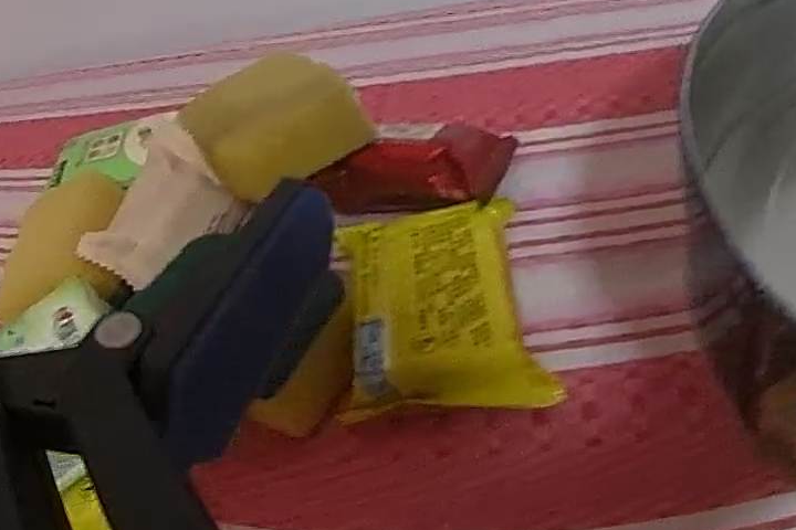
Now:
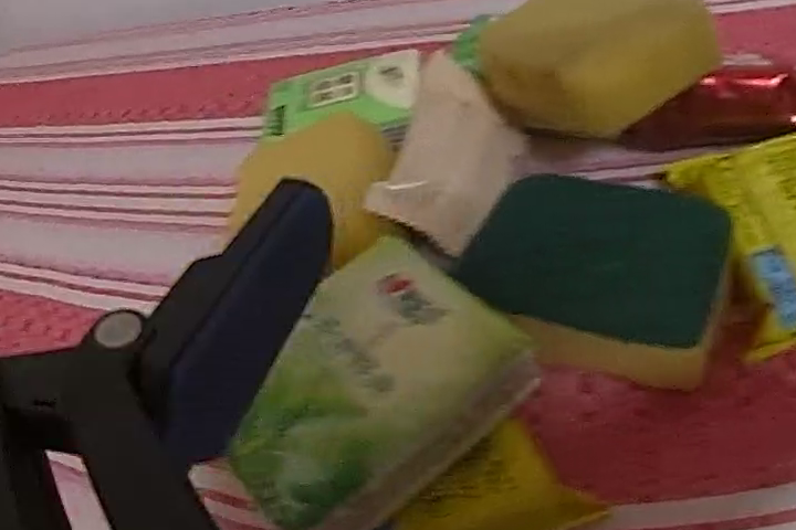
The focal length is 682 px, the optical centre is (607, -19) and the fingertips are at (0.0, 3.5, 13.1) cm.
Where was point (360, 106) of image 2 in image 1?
[113, 164]
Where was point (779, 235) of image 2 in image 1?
[387, 309]
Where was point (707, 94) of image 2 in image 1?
[365, 166]
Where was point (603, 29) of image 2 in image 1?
[257, 105]
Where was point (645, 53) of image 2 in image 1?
[282, 130]
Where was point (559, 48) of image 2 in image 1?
[219, 122]
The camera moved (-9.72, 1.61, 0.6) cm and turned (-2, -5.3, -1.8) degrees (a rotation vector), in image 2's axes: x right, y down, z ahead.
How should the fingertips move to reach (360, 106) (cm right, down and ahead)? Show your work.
In image 1: (113, 164)
Lens distortion: too large to triangulate
Estimated depth ~ 23.9 cm
Right of the camera ~ -9.2 cm
Down from the camera ~ 4.7 cm
From the fingertips = (right, down, depth) - fingertips = (-9.2, 4.7, 23.9) - (0.0, 3.5, 13.1) = (-9.2, 1.2, 10.8) cm
Is that point where the fingertips would close? no
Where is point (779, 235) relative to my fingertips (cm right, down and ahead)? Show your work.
In image 1: (387, 309)
Lens distortion: too large to triangulate
Estimated depth ~ 18.1 cm
Right of the camera ~ 5.0 cm
Down from the camera ~ 7.3 cm
From the fingertips = (right, down, depth) - fingertips = (5.0, 7.3, 18.1) - (0.0, 3.5, 13.1) = (5.0, 3.8, 5.0) cm
Is that point where the fingertips would close? no
